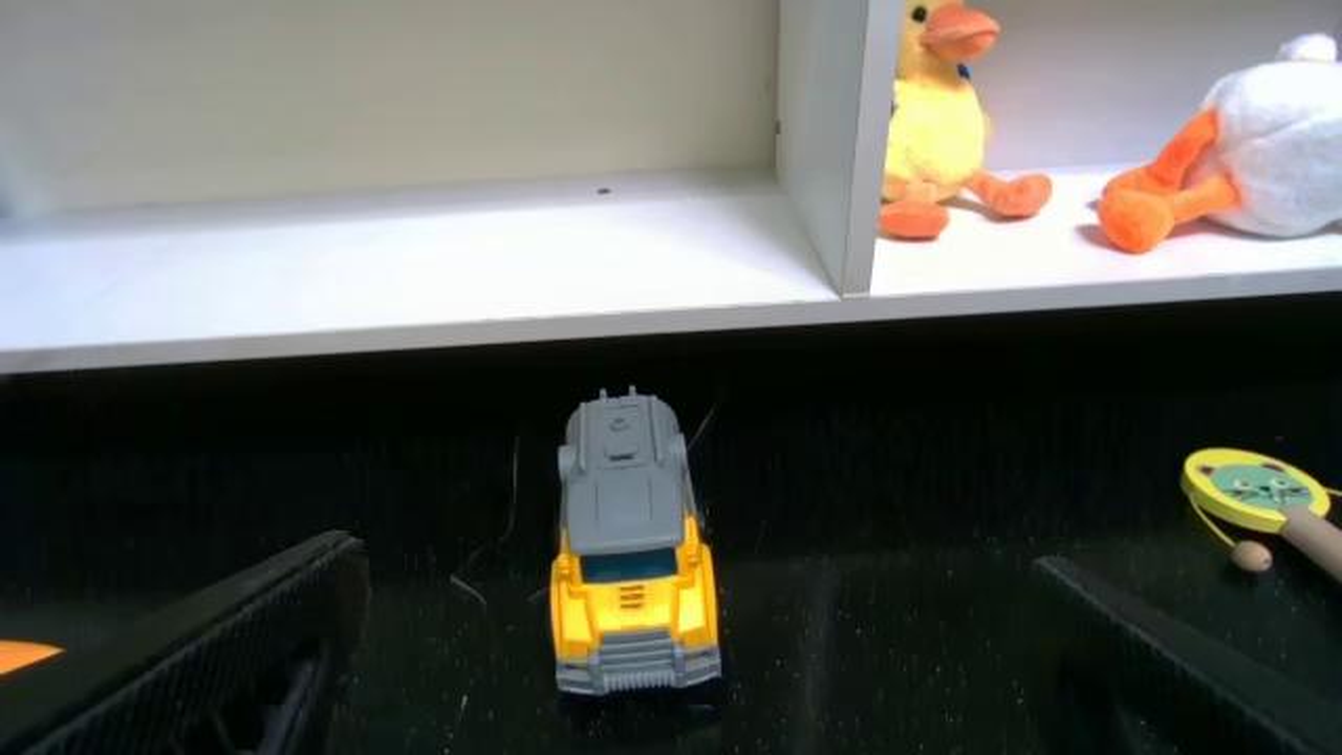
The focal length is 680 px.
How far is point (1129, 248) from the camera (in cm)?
30.9
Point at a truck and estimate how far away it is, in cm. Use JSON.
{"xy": [628, 556], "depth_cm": 22.5}
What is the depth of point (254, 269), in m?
0.36
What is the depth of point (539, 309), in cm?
30.2
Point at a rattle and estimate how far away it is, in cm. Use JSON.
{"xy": [1259, 500], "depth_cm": 28.9}
